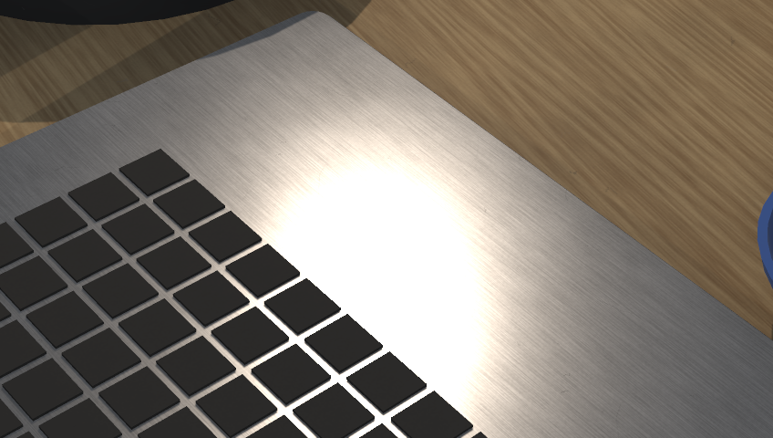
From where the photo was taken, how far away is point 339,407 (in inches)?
17.47

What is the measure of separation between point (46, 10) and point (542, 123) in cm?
18.4

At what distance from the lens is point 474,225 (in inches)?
19.77

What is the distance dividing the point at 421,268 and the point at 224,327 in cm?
6.3

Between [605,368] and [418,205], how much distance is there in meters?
0.085

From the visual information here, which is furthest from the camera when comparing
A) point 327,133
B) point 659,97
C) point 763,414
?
point 659,97

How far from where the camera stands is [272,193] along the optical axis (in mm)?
510

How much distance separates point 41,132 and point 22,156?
1.3cm

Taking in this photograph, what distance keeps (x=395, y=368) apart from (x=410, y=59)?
16.4 cm

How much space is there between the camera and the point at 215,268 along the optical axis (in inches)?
19.04

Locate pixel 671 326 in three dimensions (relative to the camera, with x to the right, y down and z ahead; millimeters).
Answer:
(83, 31, 473)

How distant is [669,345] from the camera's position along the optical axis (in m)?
0.467

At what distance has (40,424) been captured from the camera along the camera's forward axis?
0.435 meters

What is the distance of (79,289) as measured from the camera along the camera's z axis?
475mm

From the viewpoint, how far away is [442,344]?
0.464 metres

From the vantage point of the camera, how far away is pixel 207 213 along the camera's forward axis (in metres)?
0.500

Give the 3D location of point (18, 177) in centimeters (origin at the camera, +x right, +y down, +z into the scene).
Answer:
(-11.6, -1.3, 51.1)

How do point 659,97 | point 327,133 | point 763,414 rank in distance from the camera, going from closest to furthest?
point 763,414
point 327,133
point 659,97

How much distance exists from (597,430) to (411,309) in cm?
6.7

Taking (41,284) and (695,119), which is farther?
(695,119)

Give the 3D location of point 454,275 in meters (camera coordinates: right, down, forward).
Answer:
(0.020, 0.017, 0.486)

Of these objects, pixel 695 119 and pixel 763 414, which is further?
pixel 695 119
